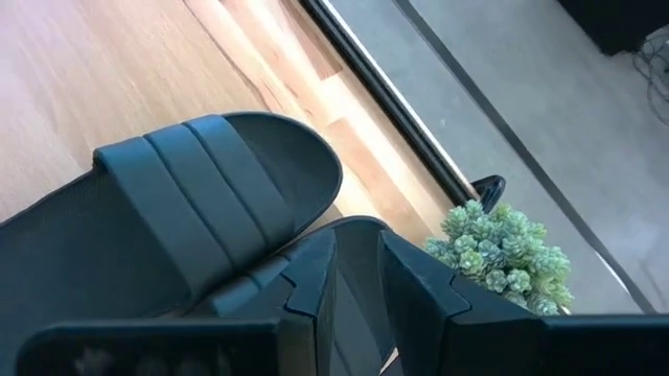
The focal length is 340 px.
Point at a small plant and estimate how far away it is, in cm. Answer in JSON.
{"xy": [496, 251], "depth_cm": 31.2}
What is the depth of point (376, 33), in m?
1.64
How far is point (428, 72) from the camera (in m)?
1.67
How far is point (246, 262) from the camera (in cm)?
18.1
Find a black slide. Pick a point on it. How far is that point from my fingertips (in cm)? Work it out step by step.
Where the fingertips would meet: pixel (366, 244), depth ≈ 10.9 cm
Black slide: pixel (203, 192), depth ≈ 17.7 cm
Ahead = object depth - fingertip depth = 17.7 - 10.9 = 6.8 cm
Right of the fingertips ≈ -7.8 cm
Down from the fingertips ≈ -1.5 cm
Straight-line distance = sqrt(ahead^2 + right^2 + down^2) = sqrt(6.8^2 + (-7.8)^2 + (-1.5)^2) = 10.5 cm
